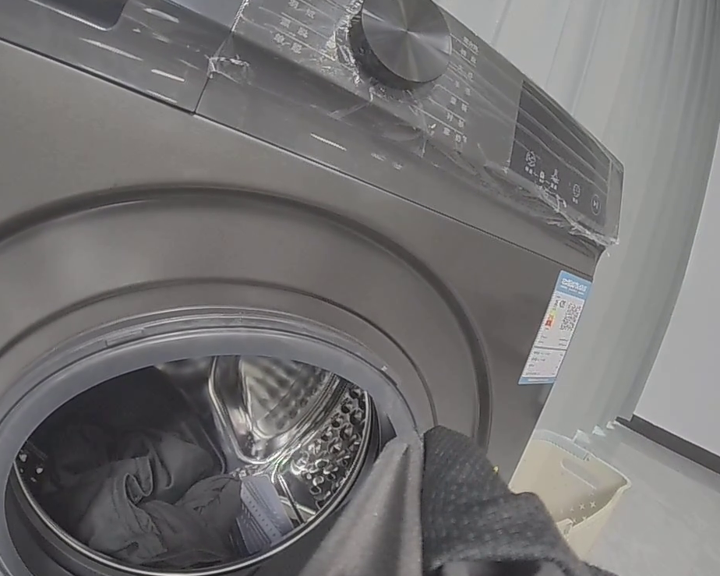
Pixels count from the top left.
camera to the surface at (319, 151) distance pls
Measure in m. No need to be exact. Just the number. 0.20
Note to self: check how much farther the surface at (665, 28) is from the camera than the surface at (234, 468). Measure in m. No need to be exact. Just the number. 0.61
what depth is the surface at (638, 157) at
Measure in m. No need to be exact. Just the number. 1.28
